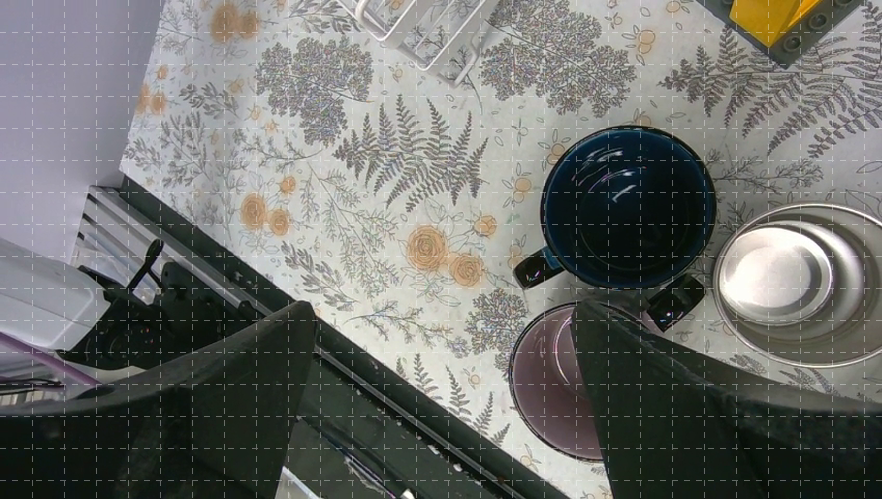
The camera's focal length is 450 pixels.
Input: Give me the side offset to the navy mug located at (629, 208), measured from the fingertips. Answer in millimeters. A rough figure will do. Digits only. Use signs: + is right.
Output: +128
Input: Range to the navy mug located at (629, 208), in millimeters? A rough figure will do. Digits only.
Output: 311
